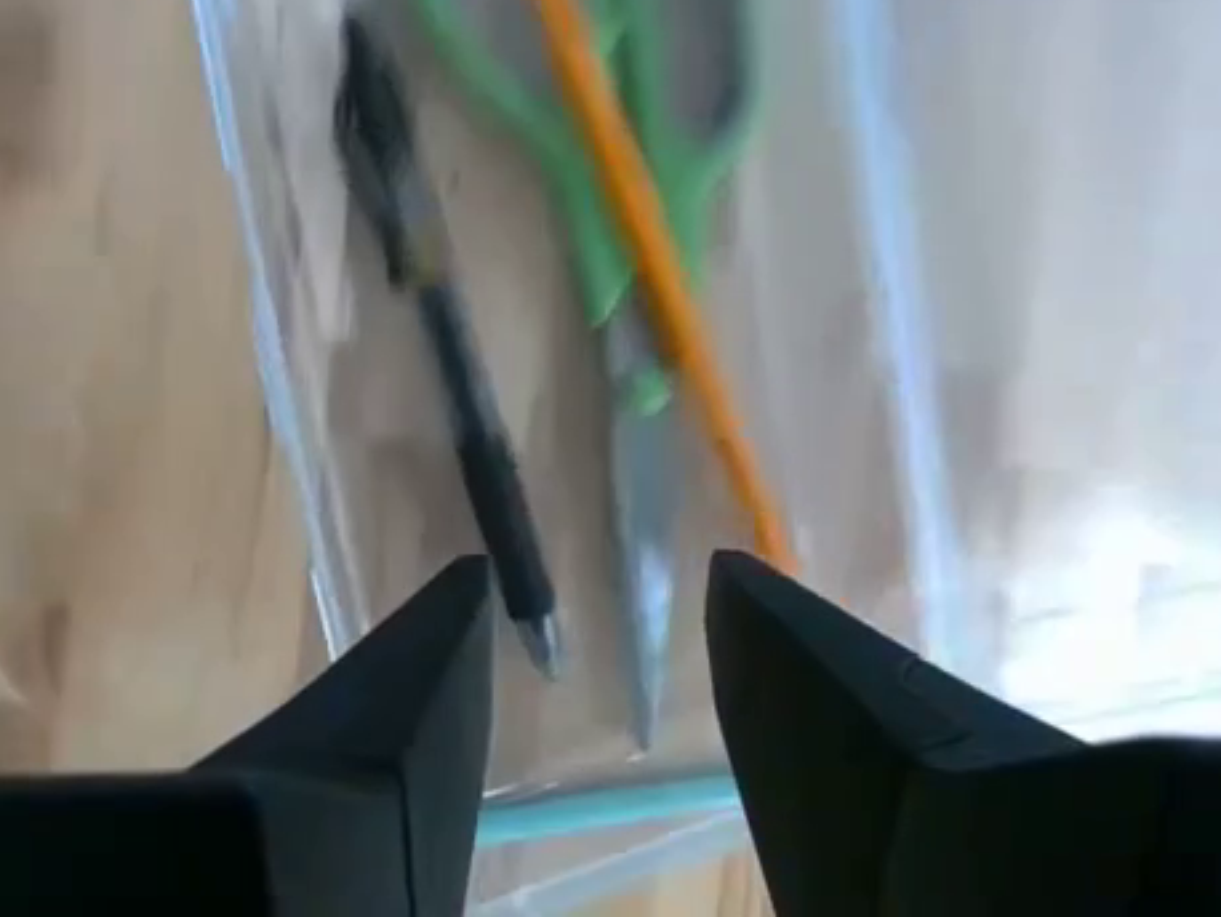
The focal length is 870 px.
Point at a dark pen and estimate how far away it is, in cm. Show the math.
Location: (371, 113)
Endpoints: (343, 32), (537, 664)
Span in the image = √((537 − 343)² + (664 − 32)²) = 661 px
Real span ≈ 14.0 cm
Distance from the camera = focal length × real span ÷ span in the image = 870 × 14.0 ÷ 661 = 18.4 cm
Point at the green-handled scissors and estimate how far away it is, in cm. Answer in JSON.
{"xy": [691, 153], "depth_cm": 19.1}
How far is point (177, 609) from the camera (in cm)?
17.3
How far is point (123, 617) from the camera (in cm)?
17.0
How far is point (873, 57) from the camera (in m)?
0.213
